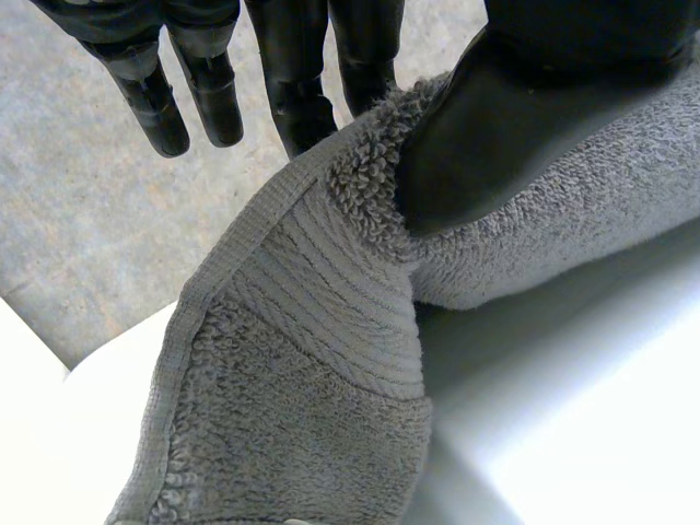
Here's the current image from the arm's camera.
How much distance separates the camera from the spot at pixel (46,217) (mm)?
605 millimeters
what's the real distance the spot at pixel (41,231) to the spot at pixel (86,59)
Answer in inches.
9.8 inches
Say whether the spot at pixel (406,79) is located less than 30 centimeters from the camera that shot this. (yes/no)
No
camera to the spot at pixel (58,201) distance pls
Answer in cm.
60.6 centimeters
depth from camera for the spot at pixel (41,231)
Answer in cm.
60.7 centimeters
